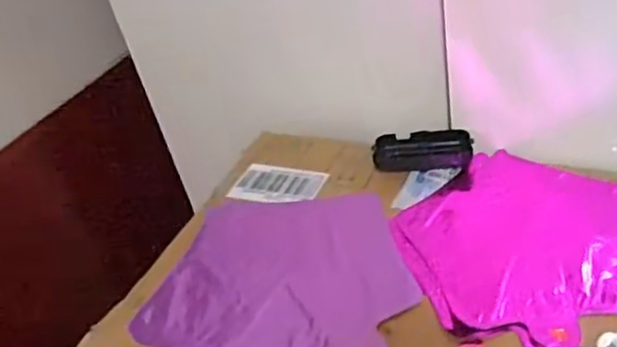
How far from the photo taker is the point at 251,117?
34.66 inches

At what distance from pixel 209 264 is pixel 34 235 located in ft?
1.302

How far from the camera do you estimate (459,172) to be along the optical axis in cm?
70.4

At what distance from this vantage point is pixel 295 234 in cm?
67.0

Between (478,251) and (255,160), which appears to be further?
(255,160)

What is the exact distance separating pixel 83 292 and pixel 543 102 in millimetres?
690

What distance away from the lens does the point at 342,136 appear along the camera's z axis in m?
0.803

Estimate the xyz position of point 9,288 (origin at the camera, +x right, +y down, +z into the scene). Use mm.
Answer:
(-380, 149, 927)

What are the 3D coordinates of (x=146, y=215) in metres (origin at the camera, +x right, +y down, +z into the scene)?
(-0.242, 0.064, 1.053)

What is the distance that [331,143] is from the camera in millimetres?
785

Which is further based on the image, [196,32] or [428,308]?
[196,32]

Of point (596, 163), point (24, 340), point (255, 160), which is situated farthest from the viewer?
point (24, 340)

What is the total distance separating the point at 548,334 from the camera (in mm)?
511

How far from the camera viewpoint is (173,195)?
1.078 meters

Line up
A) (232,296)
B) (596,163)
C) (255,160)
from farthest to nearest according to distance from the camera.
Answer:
1. (255,160)
2. (596,163)
3. (232,296)

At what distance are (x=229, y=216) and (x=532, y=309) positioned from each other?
1.125 ft

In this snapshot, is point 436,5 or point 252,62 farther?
point 252,62

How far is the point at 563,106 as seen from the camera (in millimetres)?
678

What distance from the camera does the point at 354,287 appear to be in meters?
0.591

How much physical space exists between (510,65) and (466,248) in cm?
21.1

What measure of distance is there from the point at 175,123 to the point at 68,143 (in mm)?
156

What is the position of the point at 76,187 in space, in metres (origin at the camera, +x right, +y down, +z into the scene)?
(-0.322, 0.020, 0.994)

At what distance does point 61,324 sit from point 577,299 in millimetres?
721
